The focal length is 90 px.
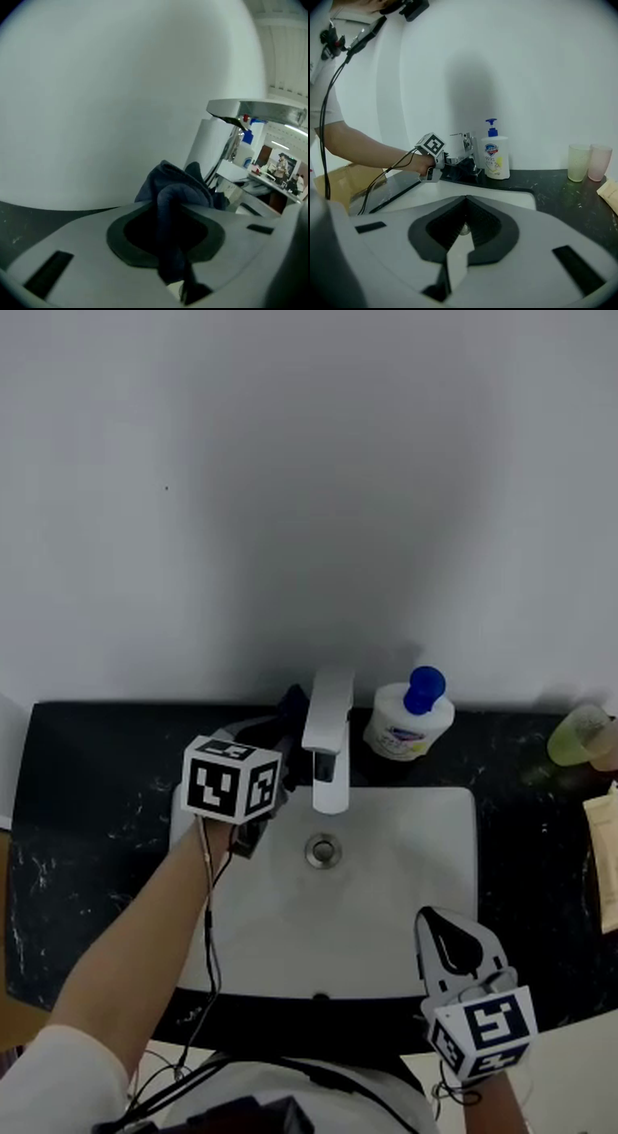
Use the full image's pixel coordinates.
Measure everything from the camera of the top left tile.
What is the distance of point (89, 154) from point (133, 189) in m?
0.09

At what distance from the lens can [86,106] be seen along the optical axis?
75mm

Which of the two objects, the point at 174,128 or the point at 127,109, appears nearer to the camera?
the point at 127,109

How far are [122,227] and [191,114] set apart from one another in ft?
0.58

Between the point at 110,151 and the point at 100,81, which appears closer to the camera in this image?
the point at 100,81

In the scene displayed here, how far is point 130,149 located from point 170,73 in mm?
118

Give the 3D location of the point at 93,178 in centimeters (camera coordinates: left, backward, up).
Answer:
(8.0, -10.7, -3.2)

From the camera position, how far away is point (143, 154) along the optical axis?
0.436 feet

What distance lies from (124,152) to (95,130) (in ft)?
0.15

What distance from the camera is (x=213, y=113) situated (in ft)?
0.28

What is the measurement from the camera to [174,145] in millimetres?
154

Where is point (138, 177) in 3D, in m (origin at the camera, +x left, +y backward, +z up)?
(0.026, -0.144, -0.037)

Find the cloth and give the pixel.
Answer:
[166,181]

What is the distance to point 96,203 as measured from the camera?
12.2 cm

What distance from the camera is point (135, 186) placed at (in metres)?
0.15

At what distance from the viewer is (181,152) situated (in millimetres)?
167

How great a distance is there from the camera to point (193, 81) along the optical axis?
0.386 feet

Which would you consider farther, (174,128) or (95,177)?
(174,128)
